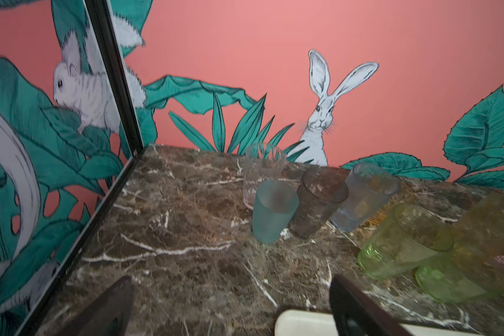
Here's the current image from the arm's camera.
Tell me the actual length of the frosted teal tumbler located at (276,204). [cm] 12.7 centimetres
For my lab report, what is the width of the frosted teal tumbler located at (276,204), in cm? 6.9 centimetres
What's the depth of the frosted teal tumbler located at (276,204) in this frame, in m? 0.363 metres
